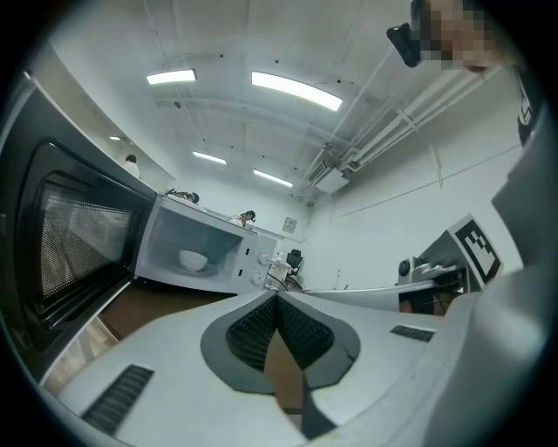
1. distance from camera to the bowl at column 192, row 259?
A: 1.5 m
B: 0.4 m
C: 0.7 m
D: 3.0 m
B
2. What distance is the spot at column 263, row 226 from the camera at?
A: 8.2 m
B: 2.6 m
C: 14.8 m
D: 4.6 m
D
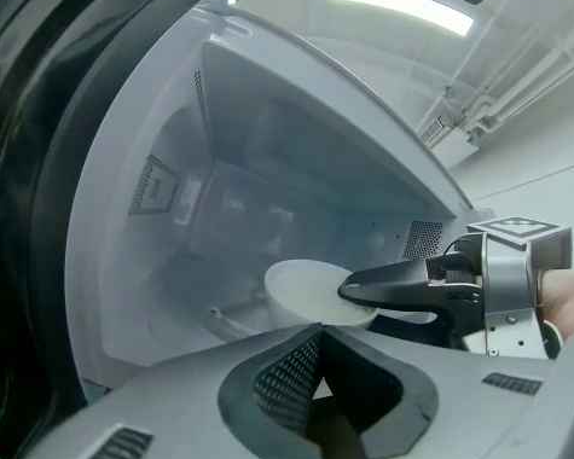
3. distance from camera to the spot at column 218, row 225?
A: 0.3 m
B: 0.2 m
A
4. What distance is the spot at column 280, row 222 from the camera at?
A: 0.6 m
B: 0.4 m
B
